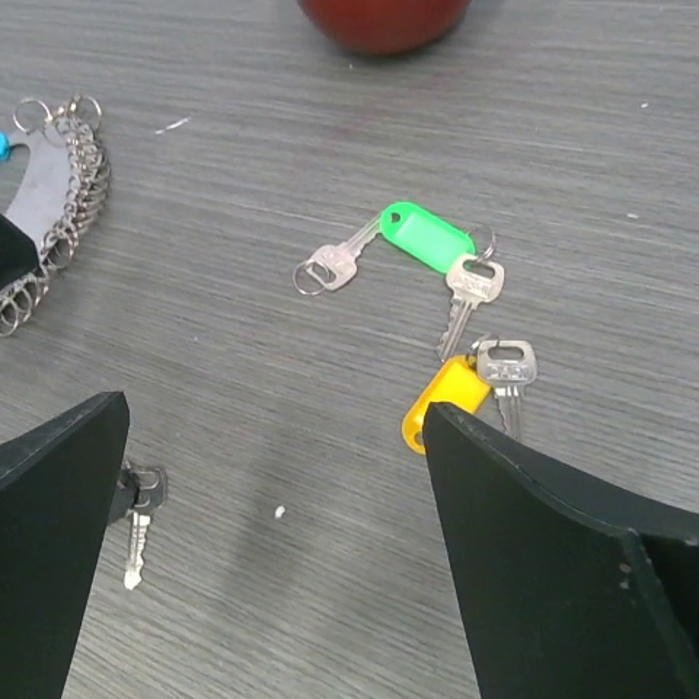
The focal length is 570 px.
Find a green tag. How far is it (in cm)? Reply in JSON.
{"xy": [417, 232], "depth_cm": 27.1}
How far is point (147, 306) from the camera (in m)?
0.300
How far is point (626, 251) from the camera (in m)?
0.249
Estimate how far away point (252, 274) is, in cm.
29.2
